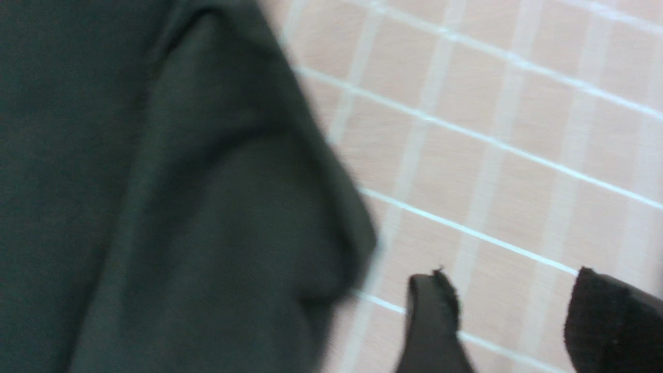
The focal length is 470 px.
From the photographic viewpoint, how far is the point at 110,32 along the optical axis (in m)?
0.228

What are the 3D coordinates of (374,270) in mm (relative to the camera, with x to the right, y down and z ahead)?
(20, 37, 224)

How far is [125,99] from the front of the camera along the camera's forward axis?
225 mm

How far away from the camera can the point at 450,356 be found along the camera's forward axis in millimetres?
83

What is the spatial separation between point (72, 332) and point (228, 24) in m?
0.161

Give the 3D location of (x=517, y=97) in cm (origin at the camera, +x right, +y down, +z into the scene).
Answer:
(9.6, -4.9, 24.4)

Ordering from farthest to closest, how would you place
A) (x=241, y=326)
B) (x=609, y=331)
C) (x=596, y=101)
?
(x=596, y=101)
(x=241, y=326)
(x=609, y=331)

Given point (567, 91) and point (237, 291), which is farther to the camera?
point (567, 91)

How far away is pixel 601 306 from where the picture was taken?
10.1 cm

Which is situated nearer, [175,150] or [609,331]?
[609,331]

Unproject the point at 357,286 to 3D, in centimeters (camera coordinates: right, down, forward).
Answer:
(1.2, 4.5, 22.2)

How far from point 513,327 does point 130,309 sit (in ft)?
0.583

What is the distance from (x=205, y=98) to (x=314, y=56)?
0.059m

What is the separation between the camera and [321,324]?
0.218 m

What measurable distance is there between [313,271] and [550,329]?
0.384 ft

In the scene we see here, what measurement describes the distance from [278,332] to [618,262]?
0.557 feet

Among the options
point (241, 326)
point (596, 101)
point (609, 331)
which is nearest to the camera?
point (609, 331)

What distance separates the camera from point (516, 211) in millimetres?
234

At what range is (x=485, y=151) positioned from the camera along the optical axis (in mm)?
237

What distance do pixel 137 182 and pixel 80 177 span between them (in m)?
0.027

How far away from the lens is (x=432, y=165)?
23.4 cm

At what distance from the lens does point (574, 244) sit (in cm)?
23.3

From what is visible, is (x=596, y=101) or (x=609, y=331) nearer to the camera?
(x=609, y=331)
